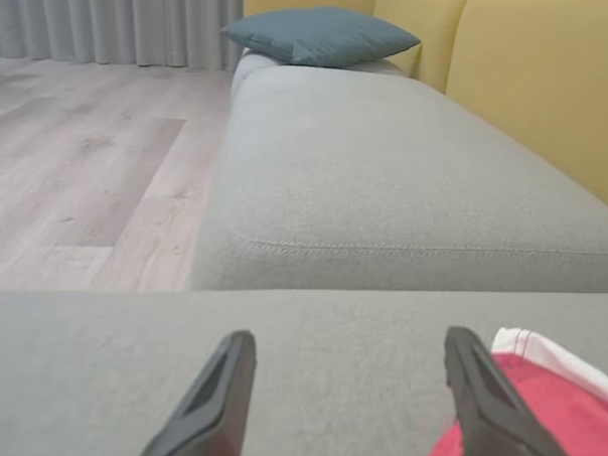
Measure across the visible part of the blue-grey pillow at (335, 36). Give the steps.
Actual size: about 61.5 cm
Edge pixels: (228, 36), (415, 36)
Apparent size = 415 - 228 = 187 px
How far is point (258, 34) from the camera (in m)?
1.512
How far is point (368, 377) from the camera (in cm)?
27.7
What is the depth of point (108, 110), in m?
2.161
